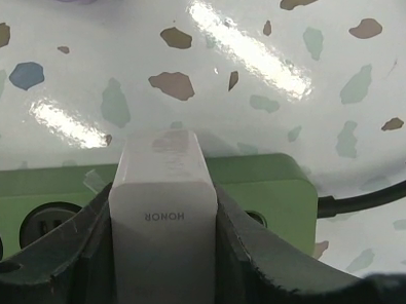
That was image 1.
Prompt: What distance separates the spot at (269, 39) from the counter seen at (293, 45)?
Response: 1.1 cm

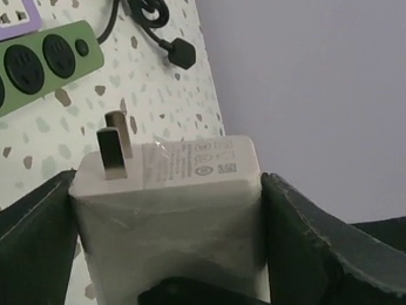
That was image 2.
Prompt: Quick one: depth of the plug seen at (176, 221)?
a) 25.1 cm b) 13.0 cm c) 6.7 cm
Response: b)

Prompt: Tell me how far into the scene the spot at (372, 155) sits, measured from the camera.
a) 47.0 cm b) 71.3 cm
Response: b)

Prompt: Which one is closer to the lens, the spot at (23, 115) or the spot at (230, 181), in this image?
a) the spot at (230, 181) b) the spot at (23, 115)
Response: a)

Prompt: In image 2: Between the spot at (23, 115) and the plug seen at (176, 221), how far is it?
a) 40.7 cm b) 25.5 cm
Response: b)

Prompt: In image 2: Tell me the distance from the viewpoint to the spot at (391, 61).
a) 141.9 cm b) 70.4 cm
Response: b)

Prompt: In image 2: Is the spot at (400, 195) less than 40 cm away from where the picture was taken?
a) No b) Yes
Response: a)

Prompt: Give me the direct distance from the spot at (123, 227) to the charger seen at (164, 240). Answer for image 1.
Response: 1.2 cm

